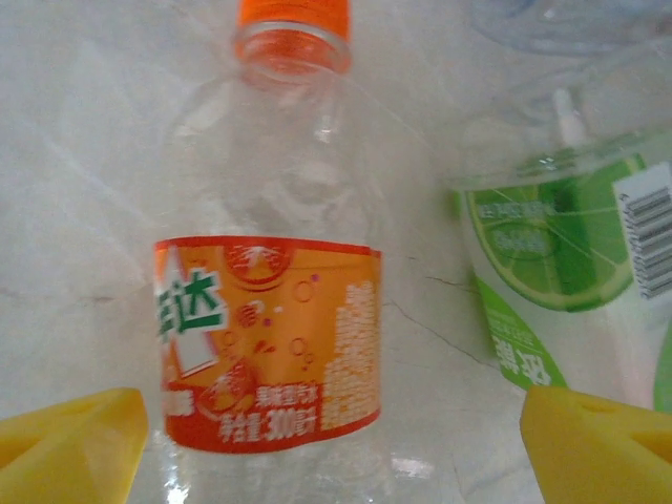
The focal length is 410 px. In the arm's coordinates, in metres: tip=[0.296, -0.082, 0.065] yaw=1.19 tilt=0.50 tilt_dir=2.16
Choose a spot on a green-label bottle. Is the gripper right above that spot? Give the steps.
Green-label bottle: pixel (551, 247)
Where the gripper would land: (333, 409)
Error right in the image ≈ 0.058 m
Error up in the image ≈ 0.035 m
Image right, in the arm's axes = (cos(yaw), sin(yaw)) = (cos(1.19), sin(1.19)) = (0.372, 0.928)
Image up, in the arm's axes = (-sin(yaw), cos(yaw)) = (-0.928, 0.372)
Move = error right * image right + error up * image up = 0.058 * (0.372, 0.928) + 0.035 * (-0.928, 0.372) = (-0.011, 0.067) m
Target = tip + move = (0.296, -0.082) + (-0.011, 0.067) = (0.285, -0.015) m
Distance to move = sqrt((-0.011)^2 + 0.067^2) = 0.068 m
Lined up (within 0.02 m)? 0.068 >= 0.02, so no
